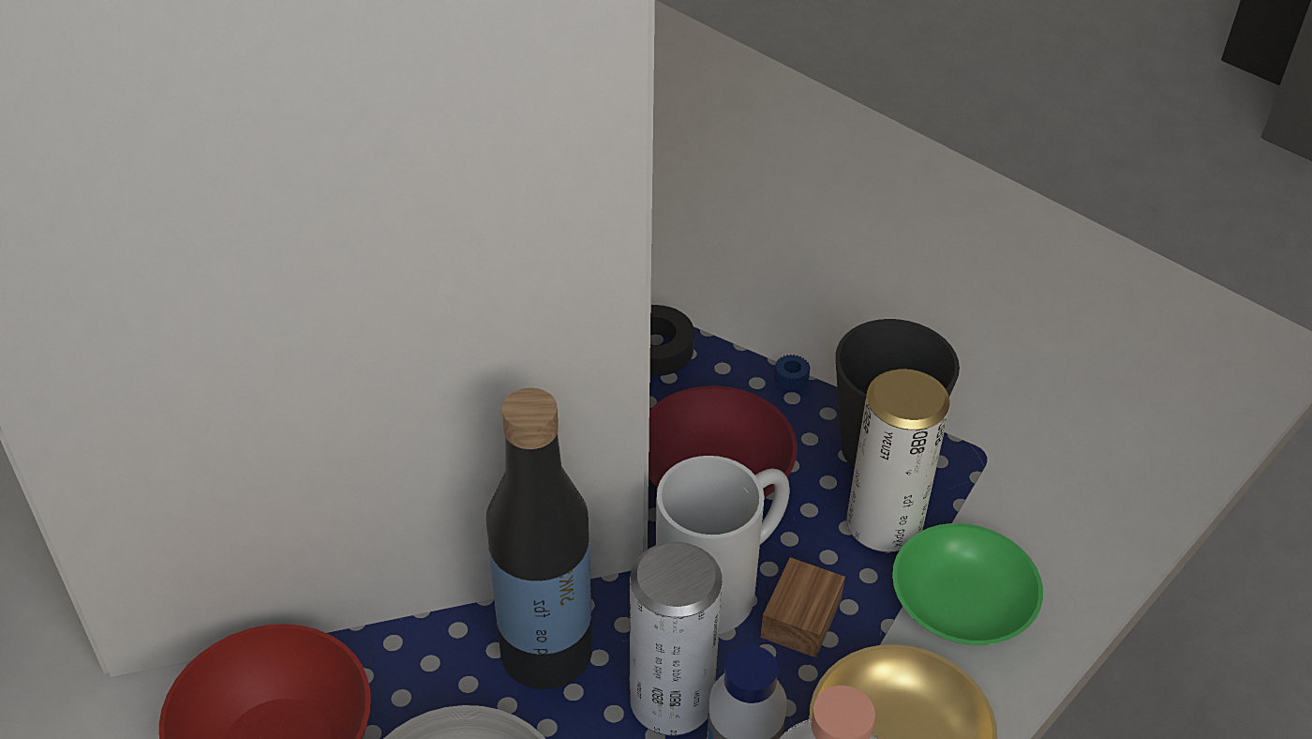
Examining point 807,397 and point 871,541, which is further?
point 807,397

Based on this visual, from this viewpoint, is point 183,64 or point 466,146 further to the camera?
point 466,146

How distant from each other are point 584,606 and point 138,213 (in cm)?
36.2

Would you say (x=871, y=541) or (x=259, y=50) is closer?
(x=259, y=50)

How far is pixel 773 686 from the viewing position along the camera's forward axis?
84.6 centimetres

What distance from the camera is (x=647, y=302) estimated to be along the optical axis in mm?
861

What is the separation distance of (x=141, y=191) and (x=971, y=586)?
1.951ft

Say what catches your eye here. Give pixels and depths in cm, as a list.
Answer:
- can (674, 636): 86.1 cm

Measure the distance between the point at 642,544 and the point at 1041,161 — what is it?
200.7 centimetres

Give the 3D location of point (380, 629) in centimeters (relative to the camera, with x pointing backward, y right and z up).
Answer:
(-99.5, -18.2, -17.1)

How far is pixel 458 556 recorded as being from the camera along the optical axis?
97.2cm

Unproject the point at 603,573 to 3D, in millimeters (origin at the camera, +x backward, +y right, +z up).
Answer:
(-1025, -36, -138)

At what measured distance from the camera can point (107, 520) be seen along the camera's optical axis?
2.845 feet

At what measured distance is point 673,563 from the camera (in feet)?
2.850

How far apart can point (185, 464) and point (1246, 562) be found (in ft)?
5.694

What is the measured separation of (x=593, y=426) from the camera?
3.012 feet

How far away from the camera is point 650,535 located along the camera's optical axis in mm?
1053

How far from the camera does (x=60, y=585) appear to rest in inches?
40.07
